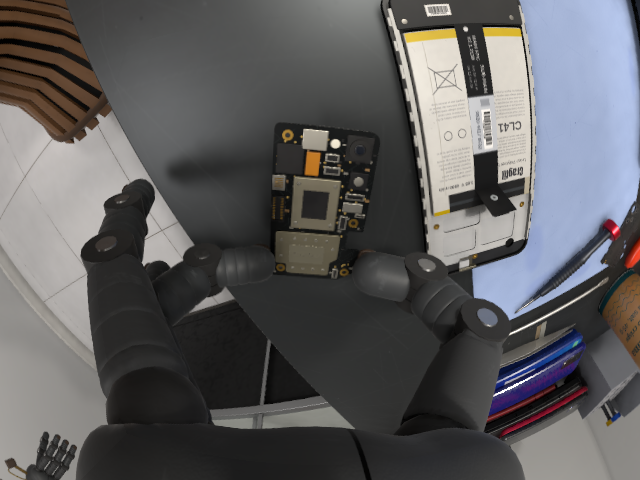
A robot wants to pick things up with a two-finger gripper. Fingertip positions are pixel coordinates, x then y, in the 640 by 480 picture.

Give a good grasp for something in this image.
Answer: [[576, 233], [593, 261]]

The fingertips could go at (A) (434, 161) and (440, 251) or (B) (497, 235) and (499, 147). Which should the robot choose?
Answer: B

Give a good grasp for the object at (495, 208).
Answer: [[488, 172], [492, 218]]

